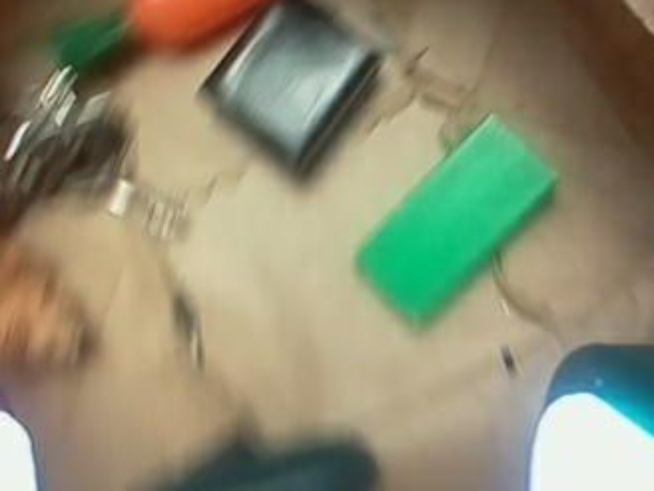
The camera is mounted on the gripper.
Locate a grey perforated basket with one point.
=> Not in frame.
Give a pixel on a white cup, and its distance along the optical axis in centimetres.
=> Not in the image.
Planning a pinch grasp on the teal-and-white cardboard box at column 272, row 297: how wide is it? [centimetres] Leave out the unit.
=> No teal-and-white cardboard box in this image.
